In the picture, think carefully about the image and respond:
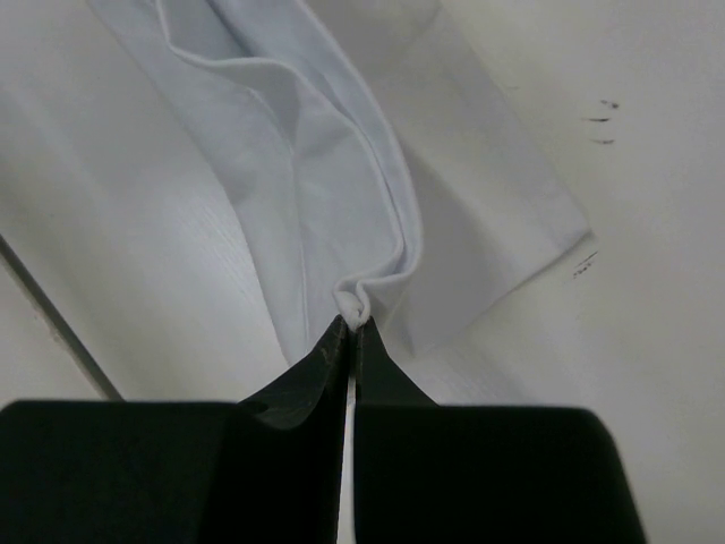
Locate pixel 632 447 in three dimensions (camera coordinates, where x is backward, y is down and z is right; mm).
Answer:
(-274, 111, 162)

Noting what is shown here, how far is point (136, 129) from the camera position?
1.151 feet

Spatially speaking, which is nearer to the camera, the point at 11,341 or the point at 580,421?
the point at 580,421

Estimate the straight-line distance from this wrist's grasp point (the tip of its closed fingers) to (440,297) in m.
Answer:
0.157

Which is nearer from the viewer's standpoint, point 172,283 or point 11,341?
point 172,283

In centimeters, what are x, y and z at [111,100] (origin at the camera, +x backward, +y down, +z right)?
(-35.5, -13.6, -21.1)

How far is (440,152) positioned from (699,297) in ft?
0.591

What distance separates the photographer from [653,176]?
26.6cm

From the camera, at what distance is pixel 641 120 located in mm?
266

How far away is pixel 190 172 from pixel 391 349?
0.665 ft

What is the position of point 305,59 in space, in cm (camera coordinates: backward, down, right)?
(-23.3, -11.0, -3.5)

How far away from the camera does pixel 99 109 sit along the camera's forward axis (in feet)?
1.176

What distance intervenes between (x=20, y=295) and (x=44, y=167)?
0.111 metres

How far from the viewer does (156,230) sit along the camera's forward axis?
35.0 centimetres

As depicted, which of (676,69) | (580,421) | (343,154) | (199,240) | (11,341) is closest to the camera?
(580,421)

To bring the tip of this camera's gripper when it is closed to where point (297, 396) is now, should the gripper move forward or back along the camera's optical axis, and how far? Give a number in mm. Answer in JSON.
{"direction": "back", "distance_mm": 66}

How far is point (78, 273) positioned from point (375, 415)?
1.369 feet

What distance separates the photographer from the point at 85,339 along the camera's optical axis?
37.2cm

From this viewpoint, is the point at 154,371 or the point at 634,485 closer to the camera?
the point at 634,485

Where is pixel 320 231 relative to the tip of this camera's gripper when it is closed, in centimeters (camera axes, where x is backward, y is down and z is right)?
(-6.7, -3.7, -2.0)

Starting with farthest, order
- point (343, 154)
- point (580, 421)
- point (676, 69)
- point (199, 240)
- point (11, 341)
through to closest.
1. point (11, 341)
2. point (199, 240)
3. point (676, 69)
4. point (343, 154)
5. point (580, 421)

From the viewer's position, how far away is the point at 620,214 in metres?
0.271

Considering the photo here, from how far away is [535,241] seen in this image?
0.282m

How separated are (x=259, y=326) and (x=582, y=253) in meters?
0.228

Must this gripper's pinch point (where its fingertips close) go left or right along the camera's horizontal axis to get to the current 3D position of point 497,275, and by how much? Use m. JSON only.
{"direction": "right", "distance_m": 0.087}

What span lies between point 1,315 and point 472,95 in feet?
1.405

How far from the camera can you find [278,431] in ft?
0.141
